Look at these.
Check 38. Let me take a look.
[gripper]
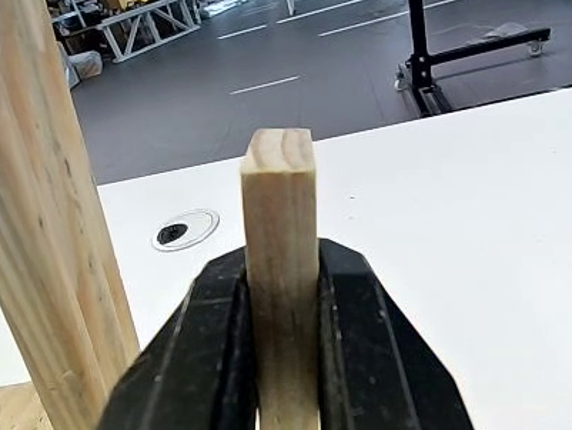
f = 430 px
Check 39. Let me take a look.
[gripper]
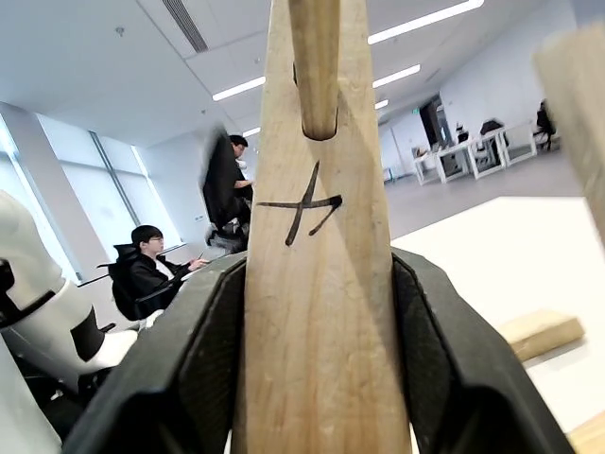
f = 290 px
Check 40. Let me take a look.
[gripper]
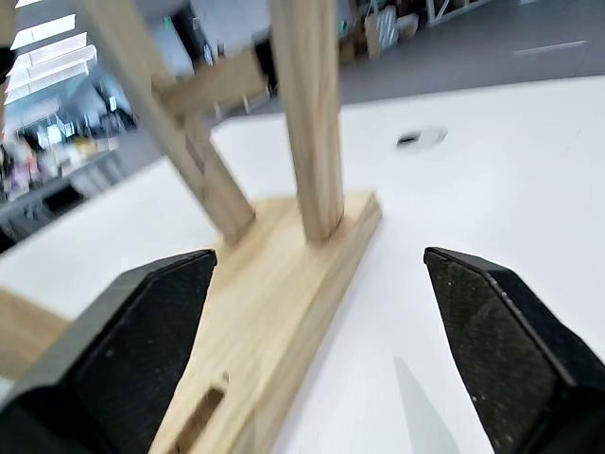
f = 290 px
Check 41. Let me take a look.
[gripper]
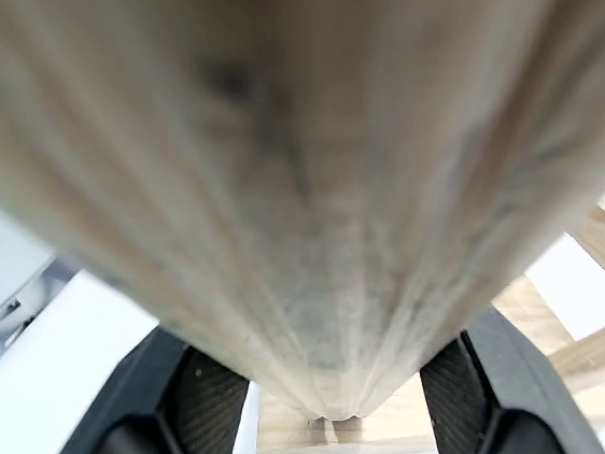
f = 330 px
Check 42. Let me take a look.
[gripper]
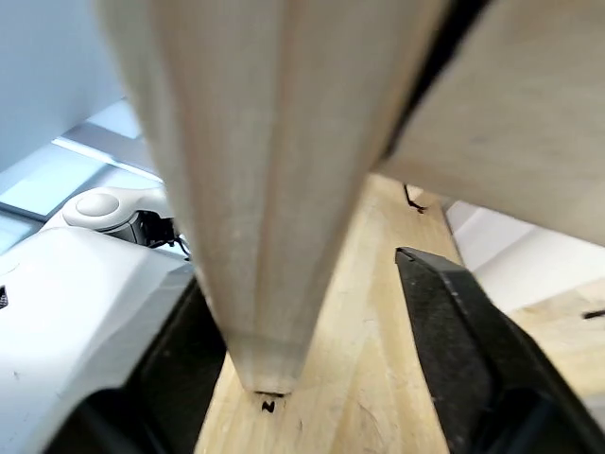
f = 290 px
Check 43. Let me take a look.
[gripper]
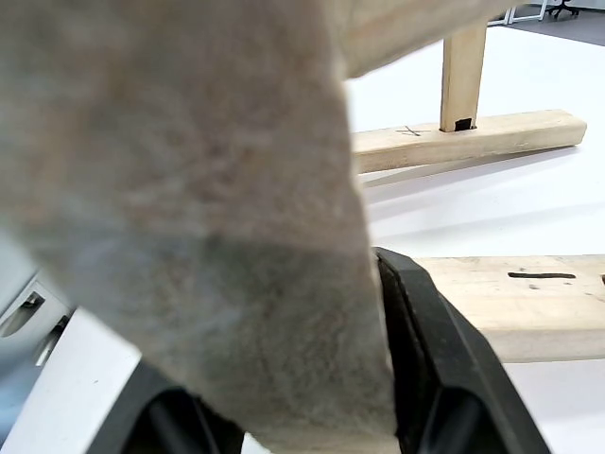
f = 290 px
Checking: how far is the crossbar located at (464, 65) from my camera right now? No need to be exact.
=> 0.21 m
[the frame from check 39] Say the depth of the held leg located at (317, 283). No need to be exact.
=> 0.08 m
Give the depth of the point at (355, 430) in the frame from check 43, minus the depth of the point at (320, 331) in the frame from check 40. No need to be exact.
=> -0.11 m
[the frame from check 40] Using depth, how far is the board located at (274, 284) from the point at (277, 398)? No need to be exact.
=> 0.07 m
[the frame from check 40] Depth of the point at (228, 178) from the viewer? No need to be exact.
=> 0.24 m
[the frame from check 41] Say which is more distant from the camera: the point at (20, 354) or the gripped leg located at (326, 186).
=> The point at (20, 354)
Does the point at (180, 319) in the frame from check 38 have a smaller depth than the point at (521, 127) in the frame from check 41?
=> No
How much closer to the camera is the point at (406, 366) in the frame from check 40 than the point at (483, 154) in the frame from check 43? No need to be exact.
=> 0.09 m
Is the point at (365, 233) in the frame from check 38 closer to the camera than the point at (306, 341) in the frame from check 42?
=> No
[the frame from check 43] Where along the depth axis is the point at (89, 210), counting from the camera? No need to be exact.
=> 0.04 m
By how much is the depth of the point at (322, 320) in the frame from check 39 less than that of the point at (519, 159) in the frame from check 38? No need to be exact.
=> 0.25 m
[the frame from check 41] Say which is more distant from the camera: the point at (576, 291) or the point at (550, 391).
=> The point at (576, 291)
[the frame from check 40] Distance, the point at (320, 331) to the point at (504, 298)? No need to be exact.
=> 0.12 m
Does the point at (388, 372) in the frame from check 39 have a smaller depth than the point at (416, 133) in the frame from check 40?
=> Yes
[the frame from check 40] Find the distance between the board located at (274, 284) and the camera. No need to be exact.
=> 0.18 m
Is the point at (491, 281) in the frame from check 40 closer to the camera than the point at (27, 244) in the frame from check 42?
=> Yes
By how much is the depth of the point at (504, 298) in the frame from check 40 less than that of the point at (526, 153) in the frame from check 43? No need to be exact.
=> 0.17 m
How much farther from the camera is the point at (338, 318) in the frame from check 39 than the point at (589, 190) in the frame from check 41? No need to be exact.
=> 0.04 m
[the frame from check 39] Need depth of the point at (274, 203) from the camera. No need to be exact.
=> 0.09 m
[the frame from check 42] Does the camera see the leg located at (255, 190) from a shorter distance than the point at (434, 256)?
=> Yes
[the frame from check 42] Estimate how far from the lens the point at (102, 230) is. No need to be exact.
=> 0.30 m
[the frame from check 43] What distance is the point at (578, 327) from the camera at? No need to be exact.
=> 0.10 m
